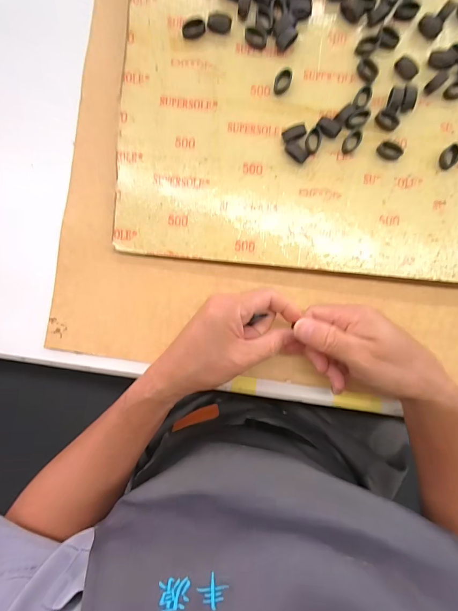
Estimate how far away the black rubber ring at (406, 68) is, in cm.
30.5
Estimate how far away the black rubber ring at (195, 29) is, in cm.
30.6
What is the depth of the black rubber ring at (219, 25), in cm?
30.6
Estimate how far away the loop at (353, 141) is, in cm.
30.8
